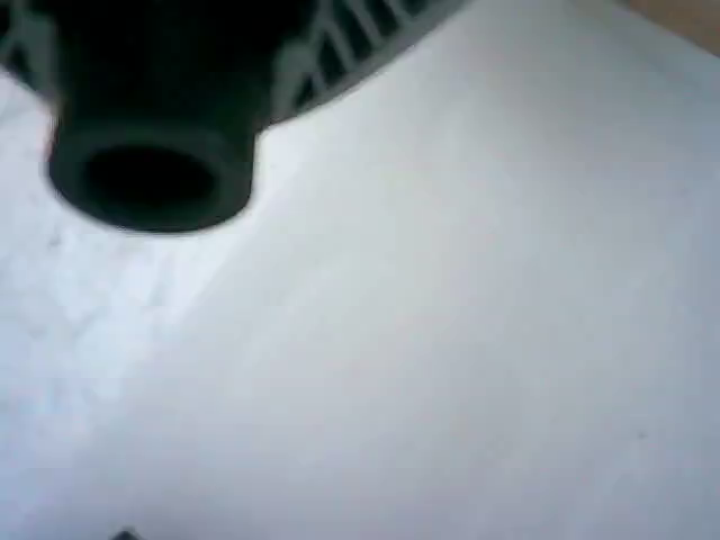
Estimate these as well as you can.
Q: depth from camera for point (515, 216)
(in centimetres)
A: 24.0 centimetres
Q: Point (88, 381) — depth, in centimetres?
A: 23.7 centimetres
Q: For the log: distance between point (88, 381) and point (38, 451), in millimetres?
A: 43 millimetres
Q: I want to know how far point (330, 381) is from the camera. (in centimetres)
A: 24.7 centimetres
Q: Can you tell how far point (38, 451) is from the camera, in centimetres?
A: 24.1 centimetres
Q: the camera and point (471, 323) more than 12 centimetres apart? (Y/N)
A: Y
